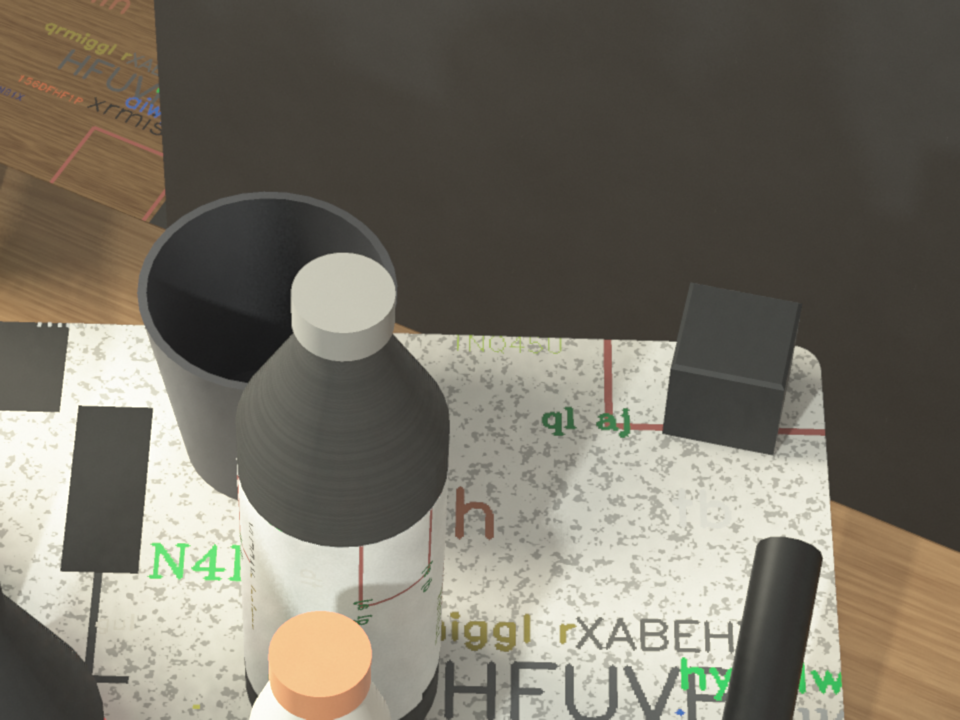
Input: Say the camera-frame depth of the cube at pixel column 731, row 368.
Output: Close to 1150 mm.
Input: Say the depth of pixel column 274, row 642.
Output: Close to 968 mm.
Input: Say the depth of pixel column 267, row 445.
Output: Close to 985 mm.
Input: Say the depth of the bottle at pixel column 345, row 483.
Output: Close to 980 mm.
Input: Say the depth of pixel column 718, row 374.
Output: Close to 1149 mm.
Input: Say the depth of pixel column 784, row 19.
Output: Close to 1495 mm.
